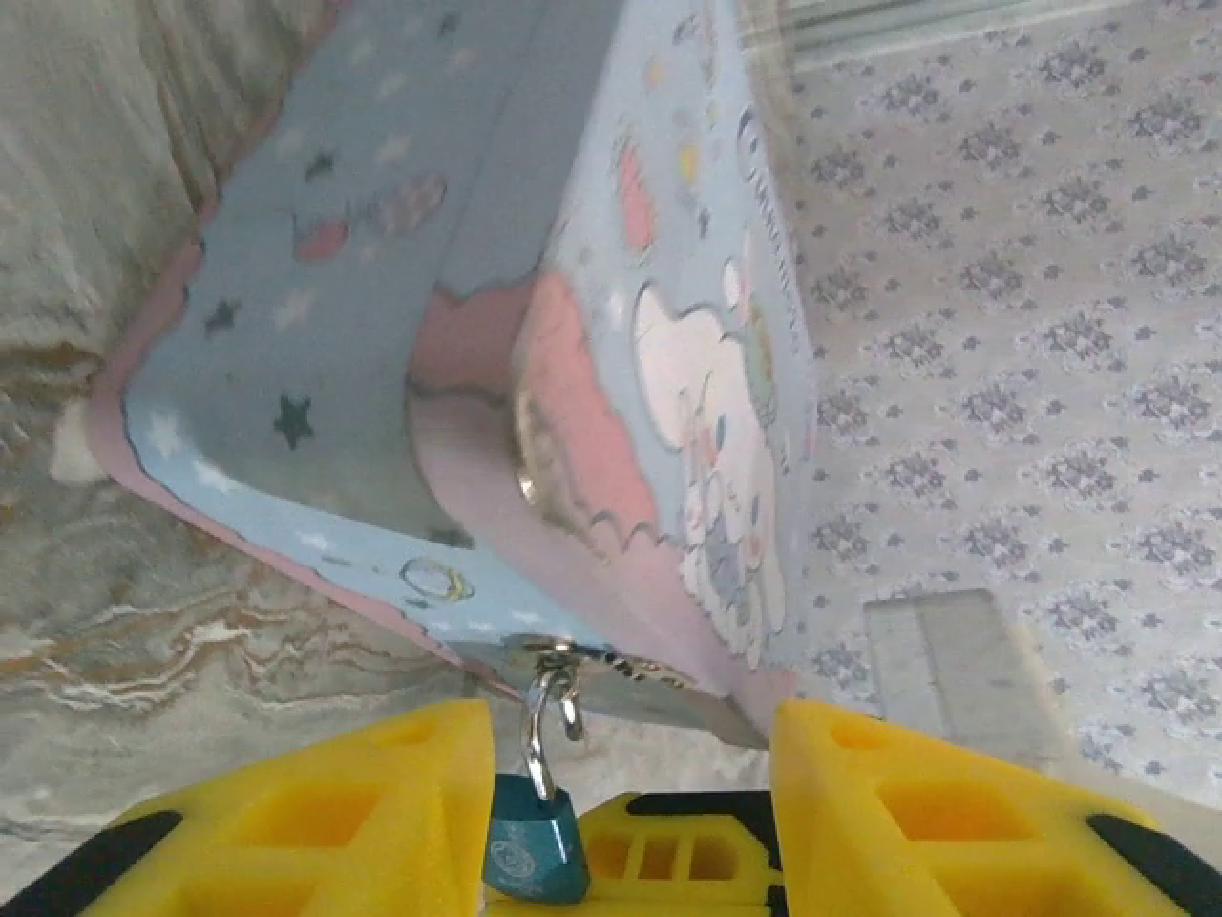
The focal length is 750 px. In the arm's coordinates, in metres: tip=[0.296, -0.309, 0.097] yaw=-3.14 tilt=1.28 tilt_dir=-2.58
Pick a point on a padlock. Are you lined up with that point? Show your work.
Padlock: at (535, 847)
Where the gripper would land if it went straight down: (160, 685)
Gap right in the image ≈ 0.034 m
Gap up in the image ≈ -0.031 m
Image right, in the arm's axes = (cos(yaw), sin(yaw)) = (cos(-3.14), sin(-3.14)) = (-1.000, -0.002)
Image up, in the arm's axes = (-sin(yaw), cos(yaw)) = (0.002, -1.000)
Move = gap right · image right + gap up · image up = 0.034 · (-1.000, -0.002) + (-0.031) · (0.002, -1.000) = (-0.034, 0.031) m
Goal = tip + move = (0.296, -0.309) + (-0.034, 0.031) = (0.262, -0.278) m
Distance to move = √((-0.034)² + 0.031²) = 0.046 m
Lined up (within 0.02 m)? 0.046 ≥ 0.02, so no
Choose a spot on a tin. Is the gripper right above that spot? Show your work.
Tin: at (382, 287)
Where the gripper would land if it went straight down: (160, 685)
Gap right in the image ≈ -0.014 m, ignoring height (the point only appears right of the landing spot because of the viewpoint)
Gap up in the image ≈ 0.056 m
Image right, in the arm's axes = (cos(yaw), sin(yaw)) = (cos(-3.14), sin(-3.14)) = (-1.000, -0.002)
Image up, in the arm's axes = (-sin(yaw), cos(yaw)) = (0.002, -1.000)
Move = gap right · image right + gap up · image up = -0.014 · (-1.000, -0.002) + 0.056 · (0.002, -1.000) = (0.014, -0.056) m
Goal = tip + move = (0.296, -0.309) + (0.014, -0.056) = (0.310, -0.365) m
Distance to move = √(0.014² + (-0.056)²) = 0.058 m
Lined up (within 0.02 m)? 0.058 ≥ 0.02, so no
